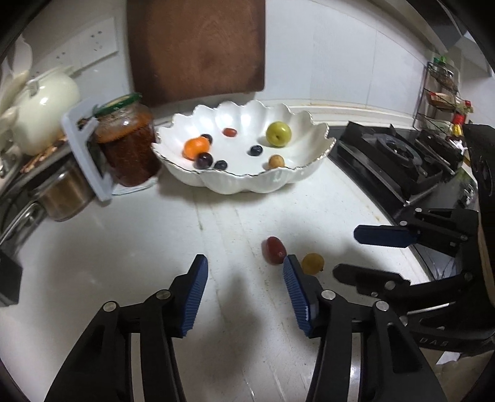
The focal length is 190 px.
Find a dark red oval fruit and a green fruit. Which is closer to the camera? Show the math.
Dark red oval fruit: pixel (275, 249), depth ~ 19.1 cm
Green fruit: pixel (279, 133), depth ~ 31.4 cm
Comparison: 19.1 < 31.4
Closer: dark red oval fruit
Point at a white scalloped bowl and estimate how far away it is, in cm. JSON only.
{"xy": [308, 147], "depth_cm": 30.8}
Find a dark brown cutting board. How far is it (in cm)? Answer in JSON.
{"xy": [207, 49], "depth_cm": 26.0}
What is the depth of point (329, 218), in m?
0.235
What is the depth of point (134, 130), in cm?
22.6
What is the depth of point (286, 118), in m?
0.356
